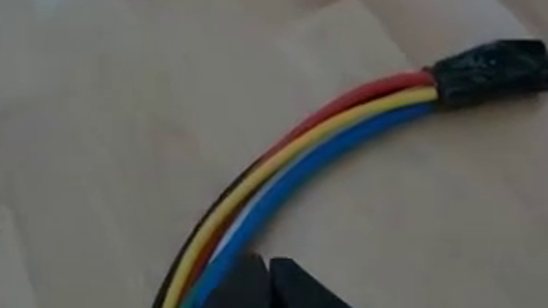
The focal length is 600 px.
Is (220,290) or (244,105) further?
(244,105)

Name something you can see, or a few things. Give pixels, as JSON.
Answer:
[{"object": "multicoloured cable", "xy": [319, 149]}]

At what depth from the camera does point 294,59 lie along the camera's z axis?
0.249 metres

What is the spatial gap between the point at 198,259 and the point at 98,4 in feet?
0.461

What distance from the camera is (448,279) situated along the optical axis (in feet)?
0.667

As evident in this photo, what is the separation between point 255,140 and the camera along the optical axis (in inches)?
9.28

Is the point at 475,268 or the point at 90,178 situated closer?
the point at 475,268

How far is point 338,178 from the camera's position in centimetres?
22.4

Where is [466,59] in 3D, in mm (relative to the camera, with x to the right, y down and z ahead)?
(68, -33, 223)

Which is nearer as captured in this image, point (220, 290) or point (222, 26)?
point (220, 290)

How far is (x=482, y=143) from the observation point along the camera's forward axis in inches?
8.73

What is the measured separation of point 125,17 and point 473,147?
16.1cm

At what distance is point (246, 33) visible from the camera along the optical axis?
25.8 cm

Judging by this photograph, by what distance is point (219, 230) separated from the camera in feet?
0.709

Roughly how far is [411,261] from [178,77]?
0.121 metres

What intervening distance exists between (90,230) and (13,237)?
1.37 inches

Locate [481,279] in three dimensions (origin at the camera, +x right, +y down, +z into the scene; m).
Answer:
(0.067, 0.041, 0.202)

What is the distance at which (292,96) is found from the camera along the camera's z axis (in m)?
0.242
